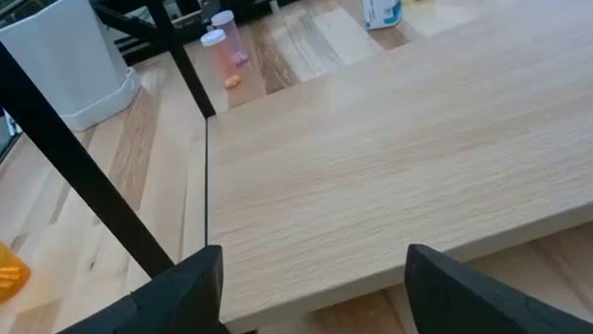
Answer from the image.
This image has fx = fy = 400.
Gripper shoves the pink vial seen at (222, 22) sideways, camera view: which way does it go, right or left? -> left
Suppose the gripper grabbed at its current spot and missed the pink vial; from the camera's view, was the pink vial to the left or right of the miss? -> left
